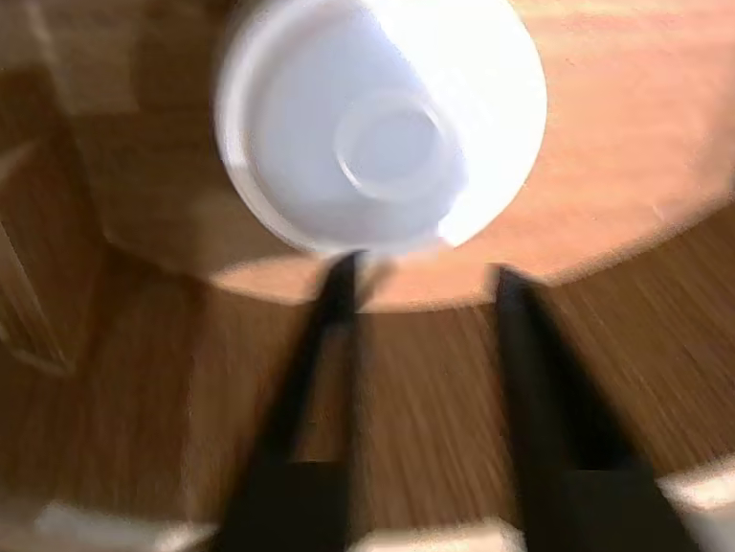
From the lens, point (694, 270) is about 234 millimeters away.
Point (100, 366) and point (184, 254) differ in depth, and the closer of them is point (100, 366).
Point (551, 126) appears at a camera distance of 219 millimeters.
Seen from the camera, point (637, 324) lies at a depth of 228 millimeters.
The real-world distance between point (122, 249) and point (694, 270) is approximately 210 millimeters.
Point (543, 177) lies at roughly 230 millimeters from the camera.
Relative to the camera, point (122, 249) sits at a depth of 220 millimeters.
